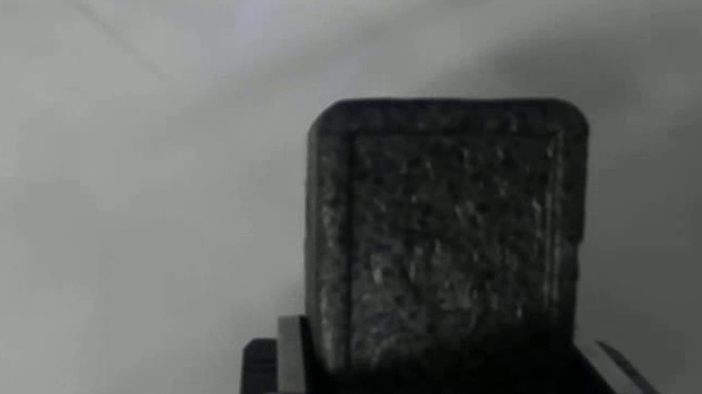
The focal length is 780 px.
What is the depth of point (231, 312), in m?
0.222
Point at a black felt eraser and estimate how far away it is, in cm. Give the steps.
Pixel: (443, 176)
Endpoints: (306, 302), (574, 316)
Span in the image = √((574 - 306)² + (316 - 302)²) = 268 px
True span ≈ 4.9 cm
Depth = focal length × true span / span in the image = 780 × 4.9 / 268 = 14.3 cm
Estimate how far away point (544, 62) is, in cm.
30.7
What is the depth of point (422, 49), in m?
0.275
